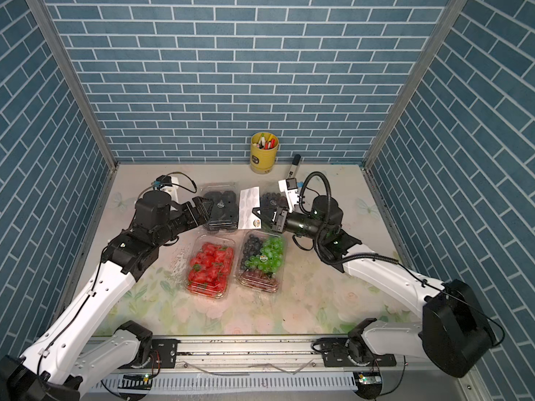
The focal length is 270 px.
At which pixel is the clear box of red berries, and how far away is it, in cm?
(210, 262), 87.0 cm
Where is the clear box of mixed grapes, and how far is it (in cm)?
(262, 256), 85.1 cm
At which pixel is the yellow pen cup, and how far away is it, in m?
(264, 148), 1.094 m
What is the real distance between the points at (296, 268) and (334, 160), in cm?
59.8
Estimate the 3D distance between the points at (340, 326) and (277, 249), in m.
0.288
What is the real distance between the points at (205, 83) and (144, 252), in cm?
68.9
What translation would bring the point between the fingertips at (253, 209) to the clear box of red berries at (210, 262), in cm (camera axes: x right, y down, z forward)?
-13.1, 18.1, 11.4
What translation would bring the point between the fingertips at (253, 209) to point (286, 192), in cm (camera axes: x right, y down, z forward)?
8.5, -5.0, -4.7
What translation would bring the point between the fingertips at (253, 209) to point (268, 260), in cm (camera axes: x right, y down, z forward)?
5.8, 17.0, 9.5
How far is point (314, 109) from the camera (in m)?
1.063
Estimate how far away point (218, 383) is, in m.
0.714
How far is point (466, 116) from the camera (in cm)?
75.2
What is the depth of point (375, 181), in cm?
123.0
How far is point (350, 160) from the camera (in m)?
1.270
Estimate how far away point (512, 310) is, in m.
0.636
